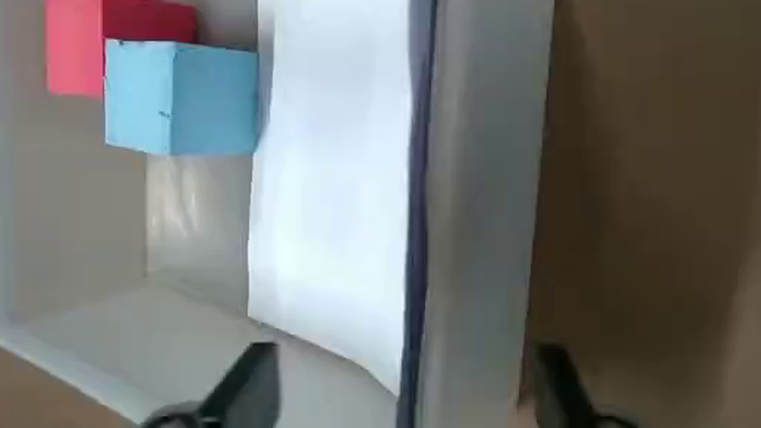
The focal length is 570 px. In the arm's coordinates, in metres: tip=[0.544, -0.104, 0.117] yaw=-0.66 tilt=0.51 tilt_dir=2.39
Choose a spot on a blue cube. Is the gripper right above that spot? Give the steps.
Blue cube: pixel (178, 97)
Going straight down, the gripper lands at: (410, 361)
Offset right in the picture ≈ -0.186 m
Offset up in the picture ≈ 0.081 m
Picture right, in the arm's axes = (cos(yaw), sin(yaw)) = (cos(-0.66), sin(-0.66)) = (0.790, -0.613)
Picture up, in the arm's axes = (-sin(yaw), cos(yaw)) = (0.613, 0.790)
Move = offset right × picture right + offset up × picture up = -0.186 × (0.790, -0.613) + 0.081 × (0.613, 0.790) = (-0.097, 0.178) m
Target = tip + move = (0.544, -0.104) + (-0.097, 0.178) = (0.447, 0.074) m
Length of the move = √((-0.097)² + 0.178²) = 0.203 m
Lined up (within 0.02 m)? 0.203 ≥ 0.02, so no
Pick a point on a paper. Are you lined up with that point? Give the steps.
Paper: pixel (327, 242)
Going straight down, the gripper lands at: (410, 361)
Offset right in the picture ≈ -0.133 m
Offset up in the picture ≈ 0.000 m
Picture right, in the arm's axes = (cos(yaw), sin(yaw)) = (cos(-0.66), sin(-0.66)) = (0.790, -0.613)
Picture up, in the arm's axes = (-sin(yaw), cos(yaw)) = (0.613, 0.790)
Move = offset right × picture right + offset up × picture up = -0.133 × (0.790, -0.613) + 0.000 × (0.613, 0.790) = (-0.105, 0.082) m
Target = tip + move = (0.544, -0.104) + (-0.105, 0.082) = (0.439, -0.022) m
Length of the move = √((-0.105)² + 0.082²) = 0.133 m
Lined up (within 0.02 m)? 0.133 ≥ 0.02, so no
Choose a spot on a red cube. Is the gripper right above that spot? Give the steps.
Red cube: pixel (87, 16)
Going straight down, the gripper lands at: (410, 361)
Offset right in the picture ≈ -0.257 m
Offset up in the picture ≈ 0.129 m
Picture right, in the arm's axes = (cos(yaw), sin(yaw)) = (cos(-0.66), sin(-0.66)) = (0.790, -0.613)
Picture up, in the arm's axes = (-sin(yaw), cos(yaw)) = (0.613, 0.790)
Move = offset right × picture right + offset up × picture up = -0.257 × (0.790, -0.613) + 0.129 × (0.613, 0.790) = (-0.124, 0.259) m
Target = tip + move = (0.544, -0.104) + (-0.124, 0.259) = (0.420, 0.155) m
Length of the move = √((-0.124)² + 0.259²) = 0.287 m
Lined up (within 0.02 m)? 0.287 ≥ 0.02, so no
